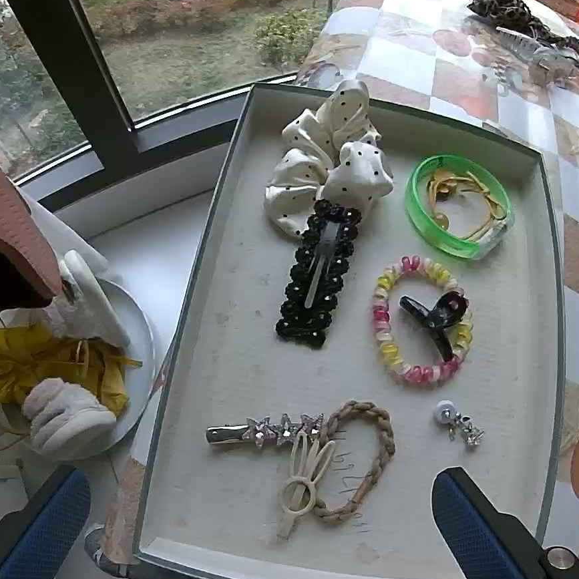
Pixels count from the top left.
[request] The black beaded clip at (x=330, y=230): how wide, in millimetres? No need to be exact.
[reply] Roughly 28 millimetres
[request] Quick question, how long is the black beaded clip at (x=330, y=230), in millimetres? No need to be exact.
[reply] Roughly 80 millimetres
[request] The black beaded clip at (x=330, y=230) — depth, in millimetres? No need to be exact.
[reply] Roughly 219 millimetres
